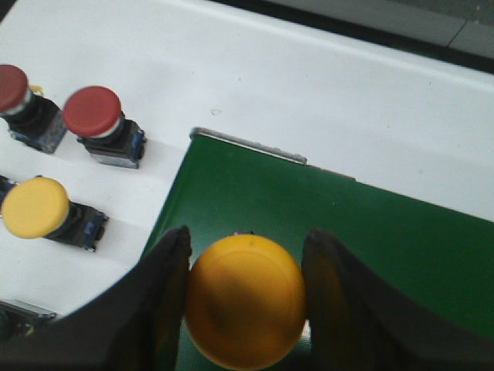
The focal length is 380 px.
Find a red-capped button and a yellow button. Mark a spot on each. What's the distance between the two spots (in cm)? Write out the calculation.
Red-capped button: pixel (93, 108), depth ~ 24.7 cm
Yellow button: pixel (35, 208), depth ~ 22.1 cm
Difference in the image plane ~ 6.6 cm
Depth difference = 24.7 - 22.1 = 2.6 cm
Total distance = sqrt(difference in the image plane**2 + depth difference**2) = sqrt(6.6**2 + 2.6**2) = 7.1 cm
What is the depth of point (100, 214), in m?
0.272
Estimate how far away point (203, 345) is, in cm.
11.0
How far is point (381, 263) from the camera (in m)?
0.234
